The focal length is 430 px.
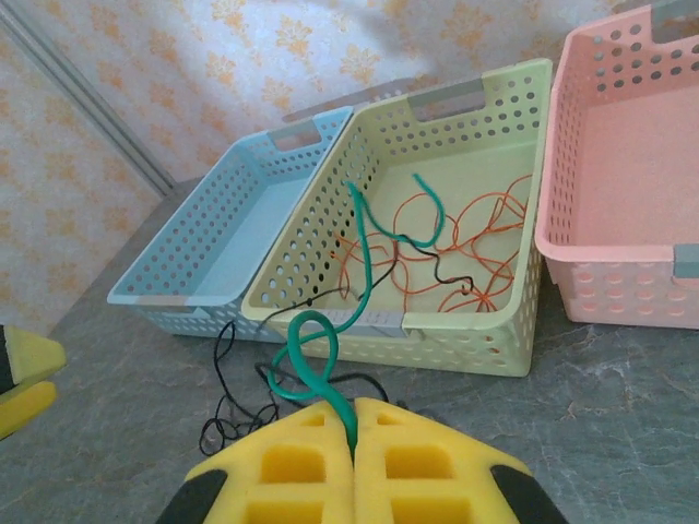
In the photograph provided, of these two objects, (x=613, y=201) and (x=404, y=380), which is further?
(x=613, y=201)

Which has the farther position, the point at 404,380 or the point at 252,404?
the point at 252,404

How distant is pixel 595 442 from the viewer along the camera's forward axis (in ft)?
0.78

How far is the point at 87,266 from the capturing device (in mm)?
742

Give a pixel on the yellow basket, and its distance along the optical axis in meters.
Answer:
[469,348], 0.264 meters

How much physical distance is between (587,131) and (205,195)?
0.45 meters

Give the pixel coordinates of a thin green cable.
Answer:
(367, 255)

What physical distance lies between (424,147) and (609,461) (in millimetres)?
358

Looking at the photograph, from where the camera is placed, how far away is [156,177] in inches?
33.17

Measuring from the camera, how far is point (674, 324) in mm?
254

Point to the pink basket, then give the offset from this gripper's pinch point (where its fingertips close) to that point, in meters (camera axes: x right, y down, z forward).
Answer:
(622,284), offset (0.149, -0.021, 0.142)

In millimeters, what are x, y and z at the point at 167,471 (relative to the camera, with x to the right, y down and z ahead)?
(-160, 182, 362)

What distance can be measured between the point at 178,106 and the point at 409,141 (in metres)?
0.44

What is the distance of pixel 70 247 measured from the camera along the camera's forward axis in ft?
2.36

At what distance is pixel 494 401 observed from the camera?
11.00 inches

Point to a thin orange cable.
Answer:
(481, 235)

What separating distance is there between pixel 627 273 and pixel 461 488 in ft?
0.70

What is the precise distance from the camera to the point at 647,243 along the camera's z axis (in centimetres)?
30.3

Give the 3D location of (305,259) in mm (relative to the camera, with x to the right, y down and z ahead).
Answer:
(-45, 1, 397)

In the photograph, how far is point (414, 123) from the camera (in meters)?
0.47

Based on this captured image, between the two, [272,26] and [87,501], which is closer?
[87,501]
